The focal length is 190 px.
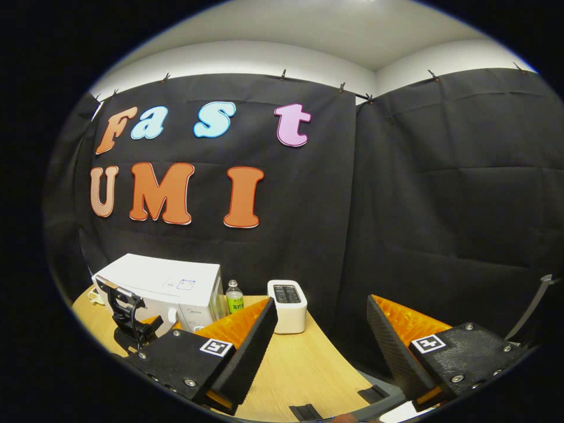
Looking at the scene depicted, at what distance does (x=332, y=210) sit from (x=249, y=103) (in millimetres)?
802

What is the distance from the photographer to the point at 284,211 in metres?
0.939

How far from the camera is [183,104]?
0.736m

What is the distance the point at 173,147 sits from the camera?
0.756m

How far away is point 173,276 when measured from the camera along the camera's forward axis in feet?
1.683

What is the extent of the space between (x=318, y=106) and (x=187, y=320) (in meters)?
1.256

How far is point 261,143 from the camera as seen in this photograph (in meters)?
0.876

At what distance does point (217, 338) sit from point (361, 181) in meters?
1.068

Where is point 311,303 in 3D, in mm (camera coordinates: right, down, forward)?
(156, 633, 998)

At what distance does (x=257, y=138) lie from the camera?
33.97 inches

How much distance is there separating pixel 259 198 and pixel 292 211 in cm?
18.2

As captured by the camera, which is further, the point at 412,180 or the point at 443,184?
the point at 412,180

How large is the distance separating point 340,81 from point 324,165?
0.802 meters

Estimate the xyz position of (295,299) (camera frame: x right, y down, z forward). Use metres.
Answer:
(0.037, 0.357, 0.599)

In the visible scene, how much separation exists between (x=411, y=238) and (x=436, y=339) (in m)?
0.788

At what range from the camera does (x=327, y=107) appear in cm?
95.0

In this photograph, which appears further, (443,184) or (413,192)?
(413,192)

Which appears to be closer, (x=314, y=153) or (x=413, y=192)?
(x=413, y=192)

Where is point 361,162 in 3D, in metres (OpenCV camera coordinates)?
(0.453, -0.334, 0.992)

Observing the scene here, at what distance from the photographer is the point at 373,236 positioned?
2.873 feet

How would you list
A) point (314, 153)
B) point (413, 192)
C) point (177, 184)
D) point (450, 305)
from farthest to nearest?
point (314, 153) > point (177, 184) > point (413, 192) > point (450, 305)

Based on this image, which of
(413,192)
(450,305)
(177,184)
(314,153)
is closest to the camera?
(450,305)

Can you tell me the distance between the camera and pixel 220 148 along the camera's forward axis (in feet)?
2.689
